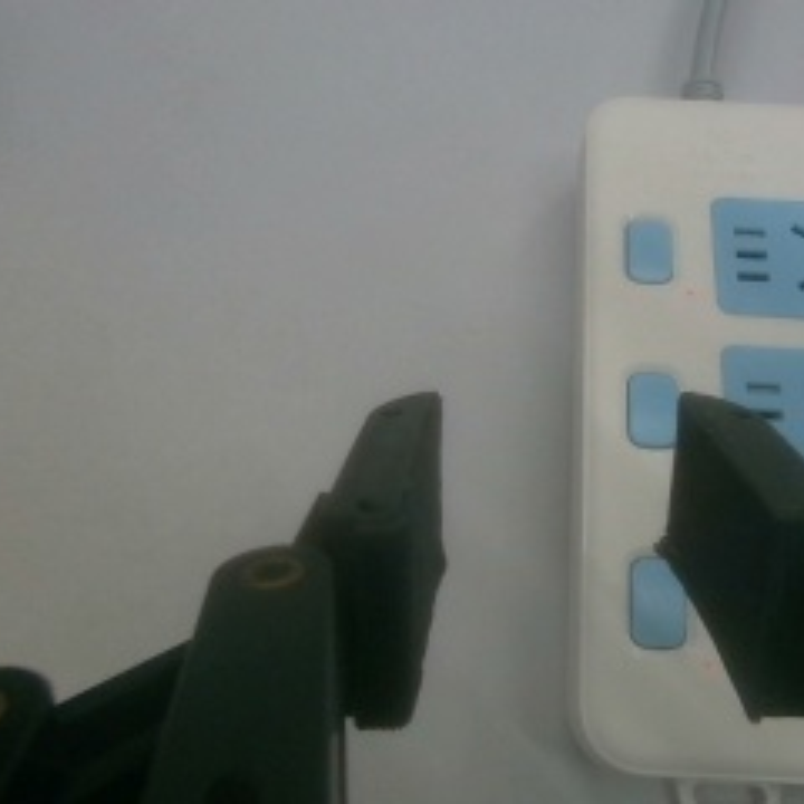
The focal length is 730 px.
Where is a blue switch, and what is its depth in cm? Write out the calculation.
Position in the image: (654, 591)
Opposite edges: (658, 561), (658, 648)
Size in pixels = 648 - 561 = 87 px
True size ≈ 1.7 cm
Depth = focal length · true size / size in pixels = 730 · 1.7 / 87 = 14.3 cm
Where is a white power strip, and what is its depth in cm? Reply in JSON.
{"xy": [728, 293], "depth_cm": 17.5}
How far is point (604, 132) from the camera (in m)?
0.196
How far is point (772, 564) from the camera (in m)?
0.073
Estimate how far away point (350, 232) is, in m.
0.217
